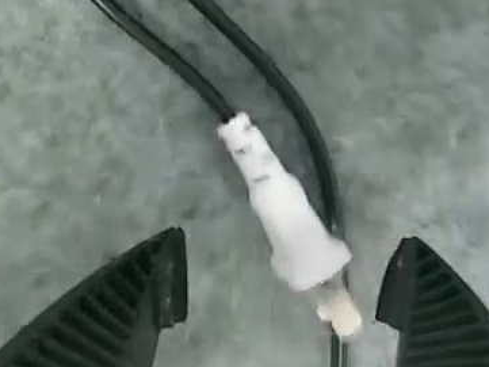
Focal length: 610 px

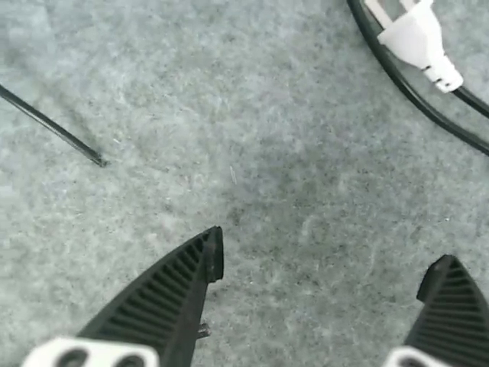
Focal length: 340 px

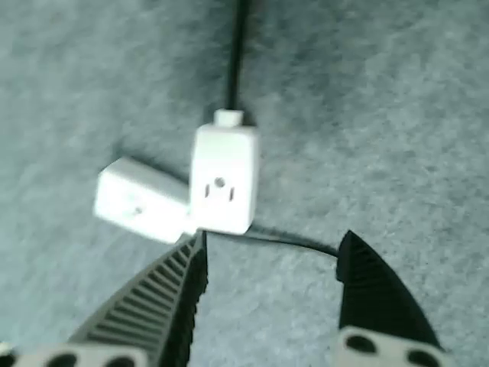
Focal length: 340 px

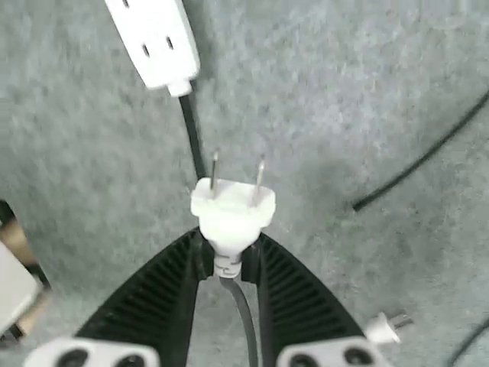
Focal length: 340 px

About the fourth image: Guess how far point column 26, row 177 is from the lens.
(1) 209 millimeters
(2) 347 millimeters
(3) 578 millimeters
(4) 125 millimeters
1
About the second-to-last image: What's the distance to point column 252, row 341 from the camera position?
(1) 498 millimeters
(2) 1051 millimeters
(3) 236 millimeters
3
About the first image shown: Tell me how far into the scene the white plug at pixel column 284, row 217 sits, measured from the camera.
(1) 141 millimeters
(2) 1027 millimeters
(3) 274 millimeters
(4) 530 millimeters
1
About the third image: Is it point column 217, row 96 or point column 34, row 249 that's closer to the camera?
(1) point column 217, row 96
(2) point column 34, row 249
1
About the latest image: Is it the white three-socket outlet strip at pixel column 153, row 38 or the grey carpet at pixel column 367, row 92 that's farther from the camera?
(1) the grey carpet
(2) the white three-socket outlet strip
1
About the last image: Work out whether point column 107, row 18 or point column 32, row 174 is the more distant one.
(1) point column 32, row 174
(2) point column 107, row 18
1
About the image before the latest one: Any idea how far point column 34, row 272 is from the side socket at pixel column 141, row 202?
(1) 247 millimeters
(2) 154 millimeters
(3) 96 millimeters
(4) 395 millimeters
2
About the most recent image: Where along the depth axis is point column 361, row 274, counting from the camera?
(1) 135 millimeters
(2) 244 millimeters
2
